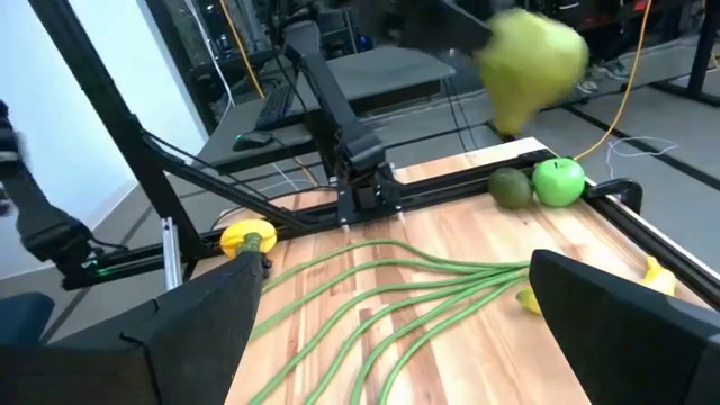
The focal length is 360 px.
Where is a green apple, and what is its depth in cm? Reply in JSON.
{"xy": [559, 179], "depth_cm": 59.0}
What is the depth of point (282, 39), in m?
0.62
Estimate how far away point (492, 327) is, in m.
0.45
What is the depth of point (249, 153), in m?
1.01
